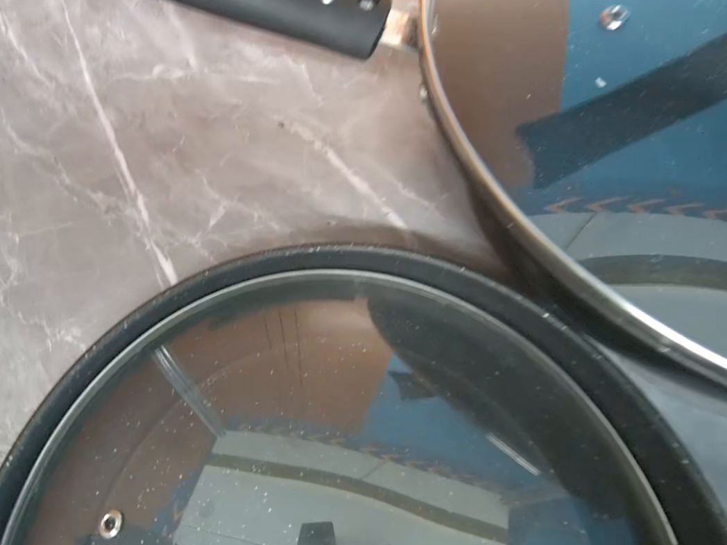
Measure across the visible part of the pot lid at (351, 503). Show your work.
Real size: about 25.4 cm
Edge pixels: (7, 505), (659, 502)
Apparent size = sqrt((659 - 7)^2 + (505 - 502)^2) = 652 px
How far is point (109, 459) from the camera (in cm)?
21.0
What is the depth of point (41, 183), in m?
0.292
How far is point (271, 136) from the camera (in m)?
0.296
